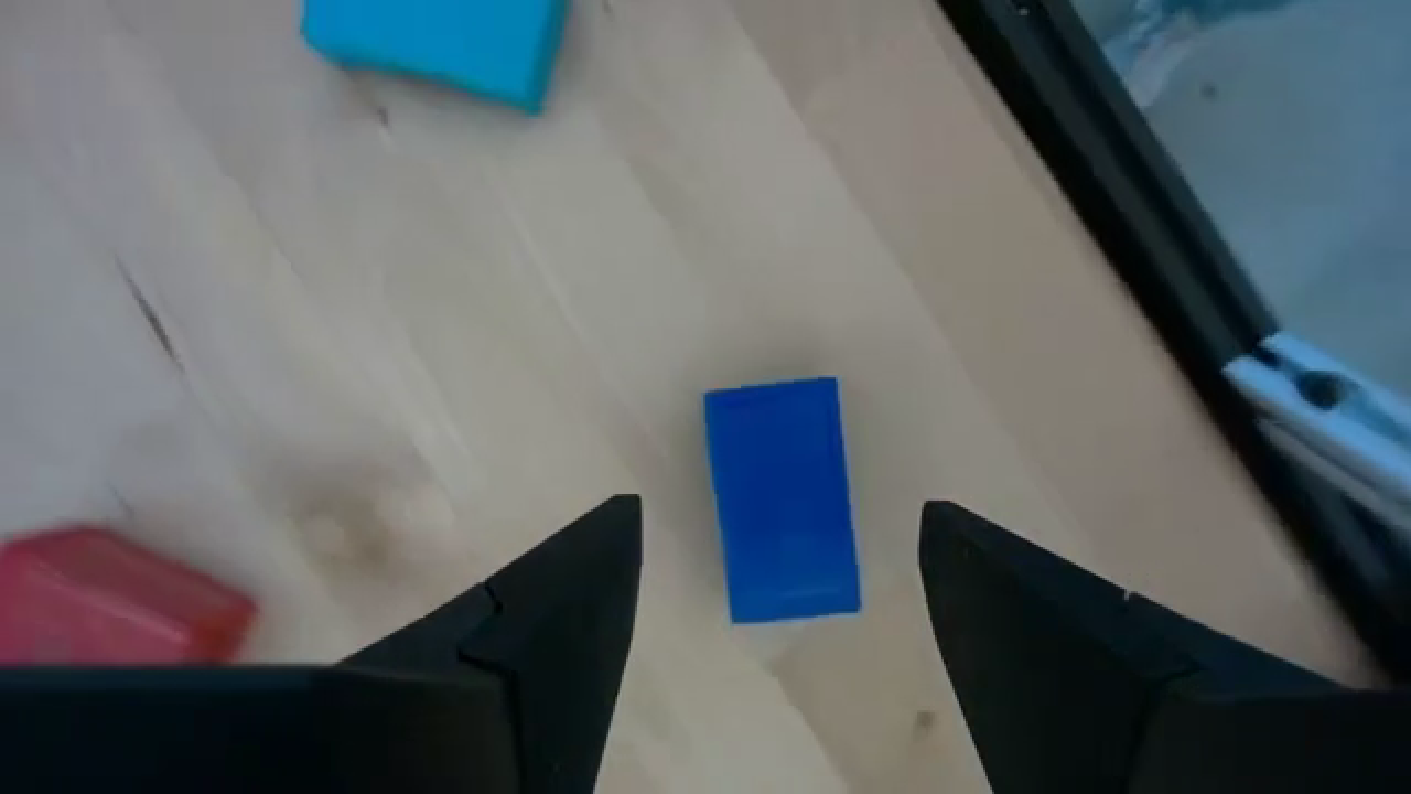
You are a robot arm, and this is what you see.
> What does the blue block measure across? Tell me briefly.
It measures about 3.5 centimetres.
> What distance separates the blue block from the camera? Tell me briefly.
Its depth is about 18.5 centimetres.
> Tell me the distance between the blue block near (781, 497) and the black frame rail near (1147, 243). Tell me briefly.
Roughly 12.2 centimetres.
